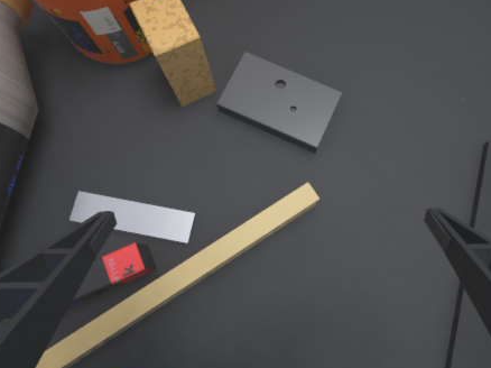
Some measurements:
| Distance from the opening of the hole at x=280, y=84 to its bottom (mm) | 4 |
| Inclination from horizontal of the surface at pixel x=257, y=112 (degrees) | 1 |
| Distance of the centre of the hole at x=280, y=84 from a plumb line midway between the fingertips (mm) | 101 |
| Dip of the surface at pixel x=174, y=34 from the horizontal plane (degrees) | 0 |
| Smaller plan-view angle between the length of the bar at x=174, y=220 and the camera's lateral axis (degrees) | 12 |
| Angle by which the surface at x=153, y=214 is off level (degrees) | 0 |
